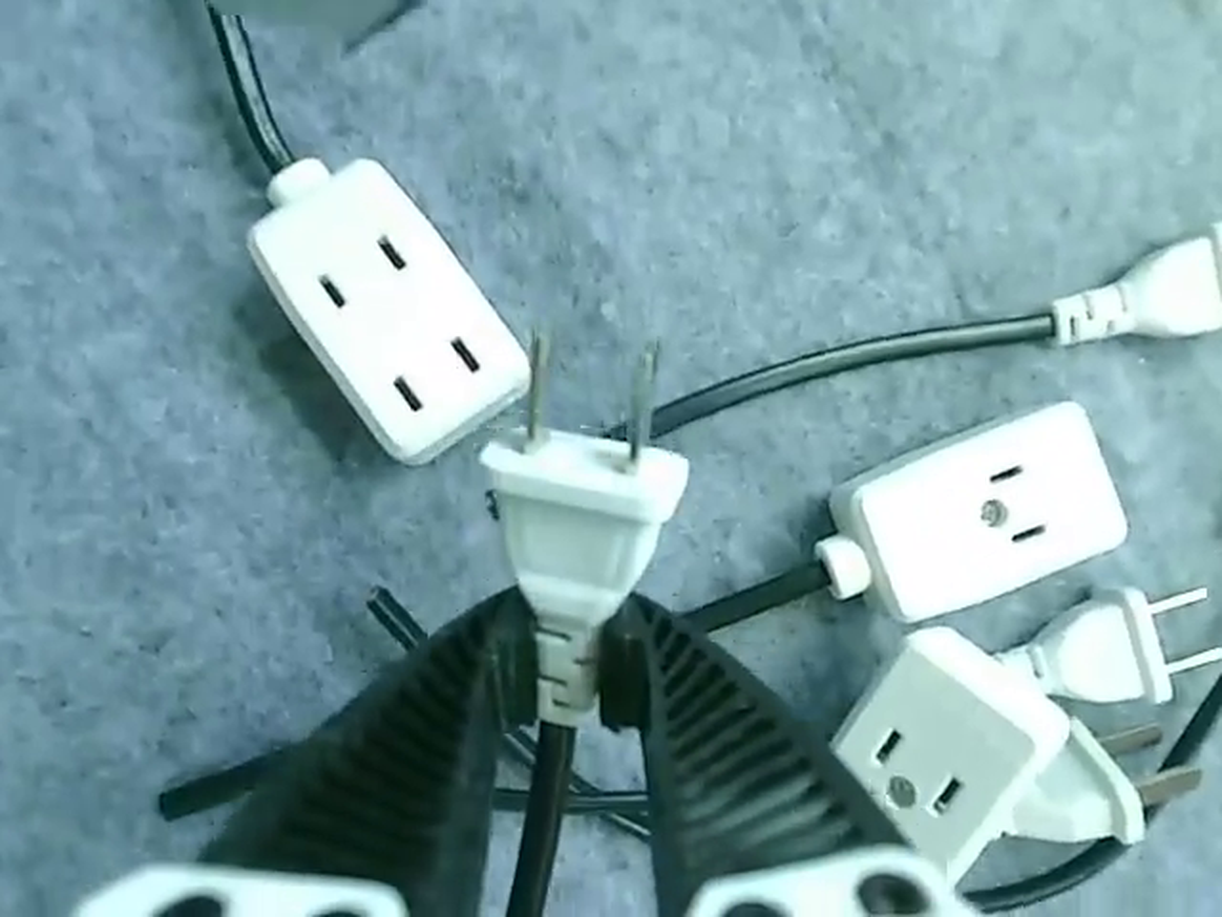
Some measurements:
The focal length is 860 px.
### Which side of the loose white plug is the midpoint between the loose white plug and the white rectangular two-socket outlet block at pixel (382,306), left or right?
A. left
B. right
A

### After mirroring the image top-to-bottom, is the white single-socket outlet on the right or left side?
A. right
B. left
A

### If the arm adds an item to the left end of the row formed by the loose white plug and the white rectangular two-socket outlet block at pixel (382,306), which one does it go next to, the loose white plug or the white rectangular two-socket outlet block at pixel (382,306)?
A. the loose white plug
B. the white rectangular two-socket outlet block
B

